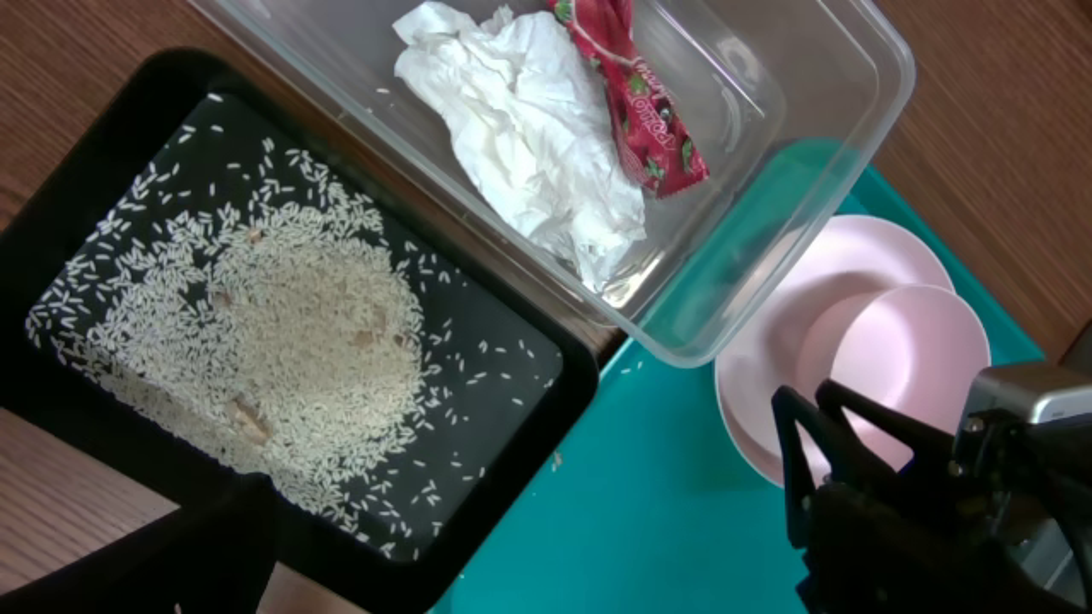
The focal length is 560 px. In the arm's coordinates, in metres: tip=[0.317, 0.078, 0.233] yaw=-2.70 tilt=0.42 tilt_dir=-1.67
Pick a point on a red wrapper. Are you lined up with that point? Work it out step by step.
Red wrapper: at (666, 167)
Where the gripper would land: (456, 326)
Gap right in the picture ≈ 0.105 m
Gap up in the picture ≈ 0.088 m
Picture right, in the arm's axes = (cos(yaw), sin(yaw)) = (cos(-2.70), sin(-2.70)) = (-0.904, -0.427)
Picture up, in the arm's axes = (-sin(yaw), cos(yaw)) = (0.427, -0.904)
Move = gap right * picture right + gap up * picture up = 0.105 * (-0.904, -0.427) + 0.088 * (0.427, -0.904) = (-0.057, -0.124) m
New position = tip + move = (0.317, 0.078) + (-0.057, -0.124) = (0.260, -0.046) m
Length of the move = sqrt((-0.057)^2 + (-0.124)^2) = 0.136 m
Lined up (within 0.02 m)? 0.136 >= 0.02, so no
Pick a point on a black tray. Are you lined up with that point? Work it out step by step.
Black tray: at (400, 585)
Where the gripper would land: (456, 326)
Gap right in the picture ≈ -0.036 m
Gap up in the picture ≈ -0.156 m
Picture right, in the arm's axes = (cos(yaw), sin(yaw)) = (cos(-2.70), sin(-2.70)) = (-0.904, -0.427)
Picture up, in the arm's axes = (-sin(yaw), cos(yaw)) = (0.427, -0.904)
Move = gap right * picture right + gap up * picture up = -0.036 * (-0.904, -0.427) + (-0.156) * (0.427, -0.904) = (-0.034, 0.156) m
New position = tip + move = (0.317, 0.078) + (-0.034, 0.156) = (0.283, 0.234) m
Length of the move = sqrt((-0.034)^2 + 0.156^2) = 0.160 m
Lined up (within 0.02 m)? 0.160 >= 0.02, so no
